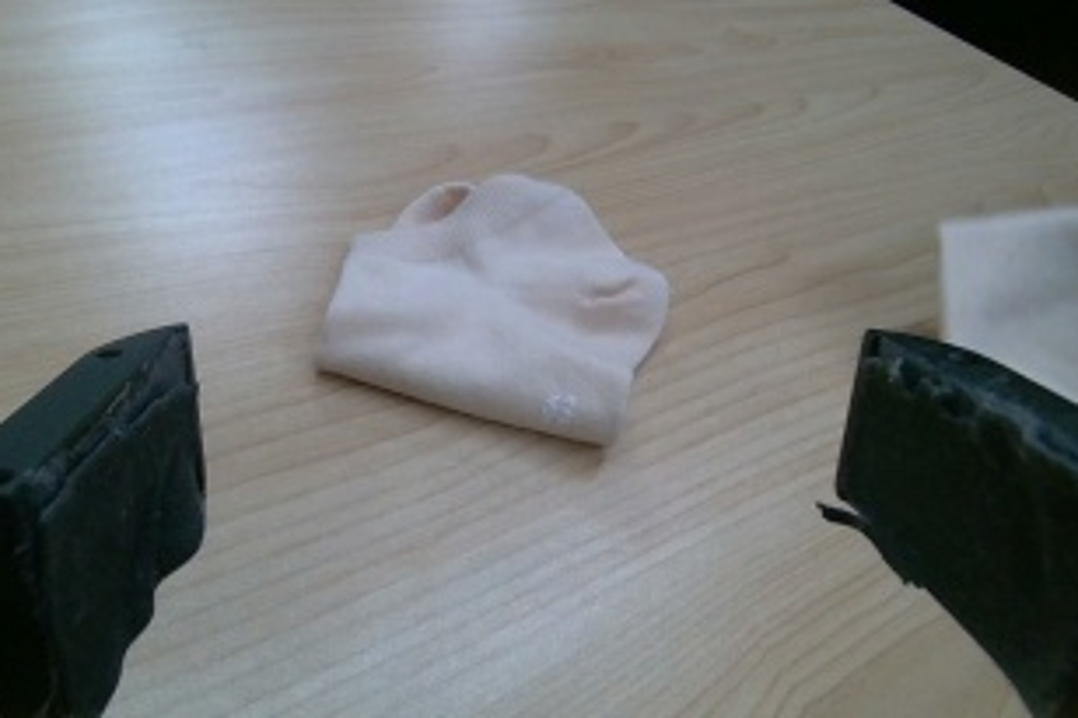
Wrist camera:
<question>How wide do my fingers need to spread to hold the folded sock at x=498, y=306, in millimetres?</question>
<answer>93 millimetres</answer>
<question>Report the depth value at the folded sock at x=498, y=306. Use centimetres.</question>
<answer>21.1 centimetres</answer>
